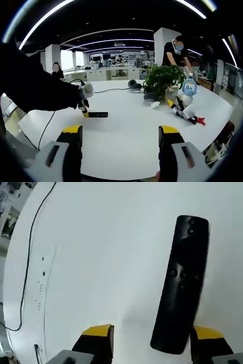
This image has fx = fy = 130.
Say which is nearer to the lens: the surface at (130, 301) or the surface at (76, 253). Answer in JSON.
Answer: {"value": "surface at (130, 301)"}
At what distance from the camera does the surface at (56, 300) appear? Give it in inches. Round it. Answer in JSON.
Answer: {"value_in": 8}
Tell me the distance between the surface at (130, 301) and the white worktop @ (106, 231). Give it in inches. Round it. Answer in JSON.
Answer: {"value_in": 4}
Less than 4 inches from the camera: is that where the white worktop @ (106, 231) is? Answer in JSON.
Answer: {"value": false}
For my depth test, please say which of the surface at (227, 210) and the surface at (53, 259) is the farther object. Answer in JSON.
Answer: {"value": "surface at (53, 259)"}
